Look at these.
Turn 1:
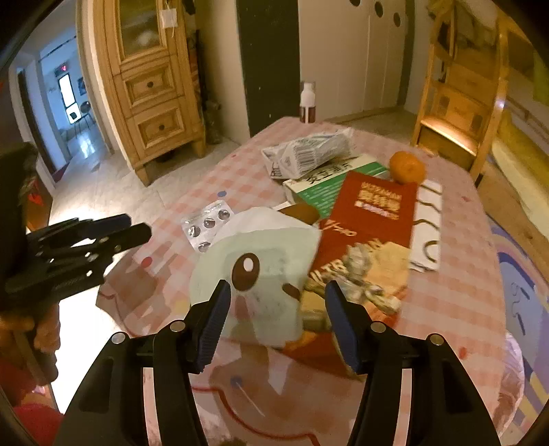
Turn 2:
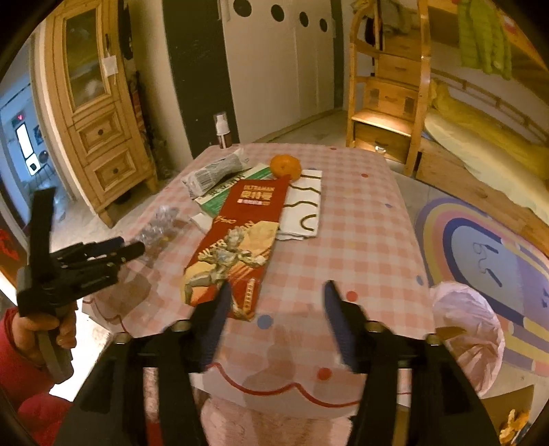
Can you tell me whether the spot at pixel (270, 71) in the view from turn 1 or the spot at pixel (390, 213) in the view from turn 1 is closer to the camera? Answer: the spot at pixel (390, 213) in the view from turn 1
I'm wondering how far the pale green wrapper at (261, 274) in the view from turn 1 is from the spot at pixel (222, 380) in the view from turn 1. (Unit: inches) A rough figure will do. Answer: around 3 inches
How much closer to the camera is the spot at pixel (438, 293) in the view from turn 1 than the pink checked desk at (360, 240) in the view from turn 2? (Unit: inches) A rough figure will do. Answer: 4 inches
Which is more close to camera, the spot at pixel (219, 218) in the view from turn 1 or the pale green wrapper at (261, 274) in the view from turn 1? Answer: the pale green wrapper at (261, 274) in the view from turn 1
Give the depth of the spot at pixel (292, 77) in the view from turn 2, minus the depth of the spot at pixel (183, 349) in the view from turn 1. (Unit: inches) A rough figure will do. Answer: 54 inches
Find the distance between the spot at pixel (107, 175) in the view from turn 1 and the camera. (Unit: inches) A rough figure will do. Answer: around 48 inches
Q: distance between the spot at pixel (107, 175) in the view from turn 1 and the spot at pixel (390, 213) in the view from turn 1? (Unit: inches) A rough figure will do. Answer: around 73 inches
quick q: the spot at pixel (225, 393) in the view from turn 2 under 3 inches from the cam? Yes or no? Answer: no
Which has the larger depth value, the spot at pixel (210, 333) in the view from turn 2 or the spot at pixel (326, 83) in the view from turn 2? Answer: the spot at pixel (326, 83) in the view from turn 2
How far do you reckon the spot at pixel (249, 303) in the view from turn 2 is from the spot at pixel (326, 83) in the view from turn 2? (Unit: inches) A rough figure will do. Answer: around 95 inches
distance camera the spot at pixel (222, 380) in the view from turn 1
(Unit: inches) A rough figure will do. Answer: around 5 inches
